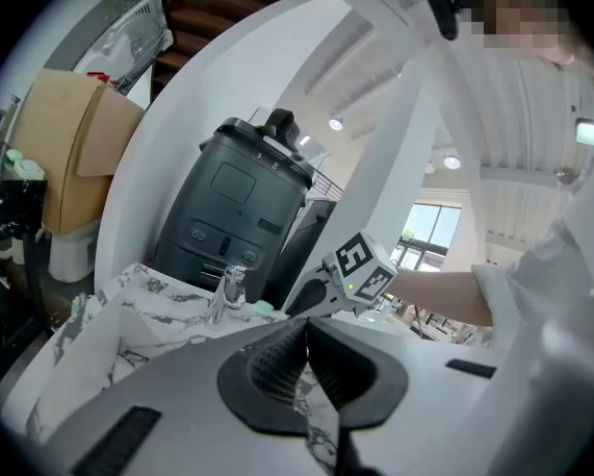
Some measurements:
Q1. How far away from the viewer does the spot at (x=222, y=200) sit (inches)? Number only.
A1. 23.0

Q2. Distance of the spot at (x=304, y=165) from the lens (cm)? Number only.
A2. 64.0

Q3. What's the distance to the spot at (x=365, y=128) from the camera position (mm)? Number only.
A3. 4561

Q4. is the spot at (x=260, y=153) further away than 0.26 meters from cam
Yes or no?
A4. yes

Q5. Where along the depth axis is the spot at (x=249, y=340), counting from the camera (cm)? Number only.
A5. 7.5

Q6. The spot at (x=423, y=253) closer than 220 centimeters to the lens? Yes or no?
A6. no

